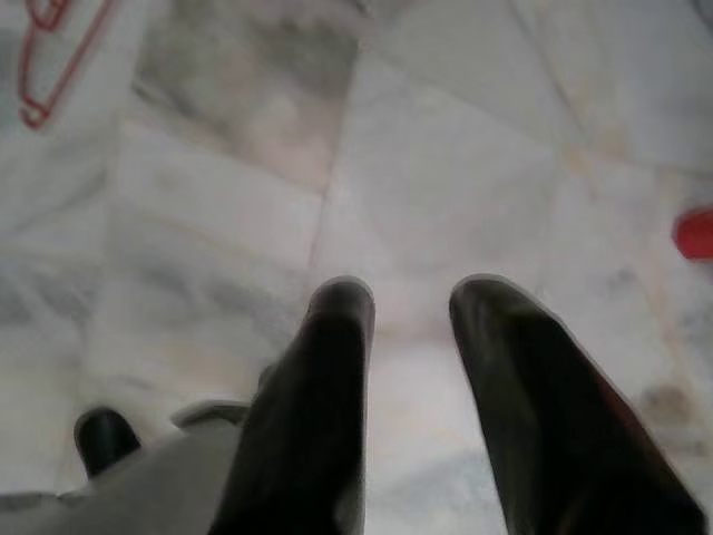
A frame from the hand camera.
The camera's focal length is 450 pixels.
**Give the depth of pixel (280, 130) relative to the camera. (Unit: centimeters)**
roughly 65.4 cm

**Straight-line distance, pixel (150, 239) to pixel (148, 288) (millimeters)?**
roughly 69 mm

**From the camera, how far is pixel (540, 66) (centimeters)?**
roughly 69.2 cm

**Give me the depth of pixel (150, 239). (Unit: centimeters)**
roughly 63.6 cm

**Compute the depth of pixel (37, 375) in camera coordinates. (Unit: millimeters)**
roughly 623 mm

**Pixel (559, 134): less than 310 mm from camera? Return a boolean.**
false

